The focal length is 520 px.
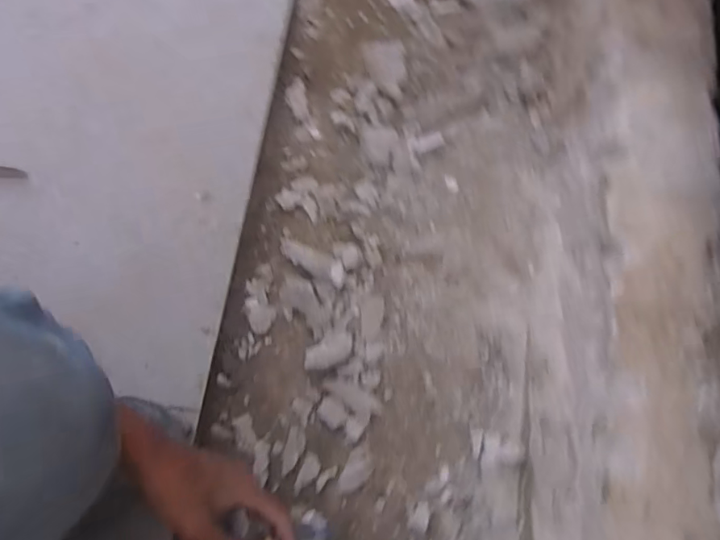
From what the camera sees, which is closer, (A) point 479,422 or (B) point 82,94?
(A) point 479,422

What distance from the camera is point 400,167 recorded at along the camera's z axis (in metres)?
0.675

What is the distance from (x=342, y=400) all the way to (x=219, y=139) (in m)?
0.361

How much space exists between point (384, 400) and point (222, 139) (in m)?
0.382

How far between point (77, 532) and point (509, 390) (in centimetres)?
46.3

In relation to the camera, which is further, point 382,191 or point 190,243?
point 382,191

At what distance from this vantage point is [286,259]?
0.646 meters

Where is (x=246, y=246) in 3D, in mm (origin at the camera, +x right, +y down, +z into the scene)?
(-144, -30, 641)

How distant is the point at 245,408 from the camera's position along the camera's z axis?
586 millimetres

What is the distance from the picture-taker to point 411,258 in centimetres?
65.2

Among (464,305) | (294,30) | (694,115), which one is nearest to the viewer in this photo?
(694,115)

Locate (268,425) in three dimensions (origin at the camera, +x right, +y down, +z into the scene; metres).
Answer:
(-0.104, 0.177, 0.582)

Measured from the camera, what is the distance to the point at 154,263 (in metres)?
0.596

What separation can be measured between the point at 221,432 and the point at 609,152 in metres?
0.505

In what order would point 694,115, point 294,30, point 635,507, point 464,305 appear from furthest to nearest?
point 294,30 → point 464,305 → point 694,115 → point 635,507

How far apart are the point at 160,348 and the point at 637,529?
1.576 feet

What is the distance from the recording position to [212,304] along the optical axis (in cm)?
57.9

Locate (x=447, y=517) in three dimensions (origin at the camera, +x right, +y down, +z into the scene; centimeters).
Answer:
(9.0, 25.9, 55.5)

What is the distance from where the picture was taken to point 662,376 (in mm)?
468

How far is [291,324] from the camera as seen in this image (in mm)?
622

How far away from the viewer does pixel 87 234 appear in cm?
59.9

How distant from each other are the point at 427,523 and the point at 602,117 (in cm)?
46.6
